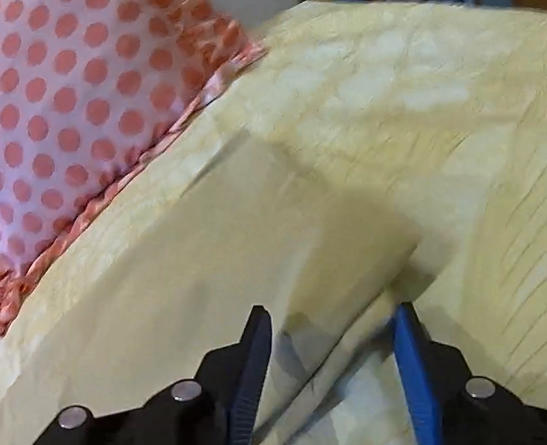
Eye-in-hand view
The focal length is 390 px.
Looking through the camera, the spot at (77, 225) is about 15.9 in away.
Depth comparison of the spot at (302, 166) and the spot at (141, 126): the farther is the spot at (141, 126).
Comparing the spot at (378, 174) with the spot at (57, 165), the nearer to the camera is the spot at (378, 174).
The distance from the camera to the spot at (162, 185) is 12.3 in.
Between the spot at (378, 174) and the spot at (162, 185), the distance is 8.0 in.
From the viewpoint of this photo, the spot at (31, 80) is 13.4 in away.
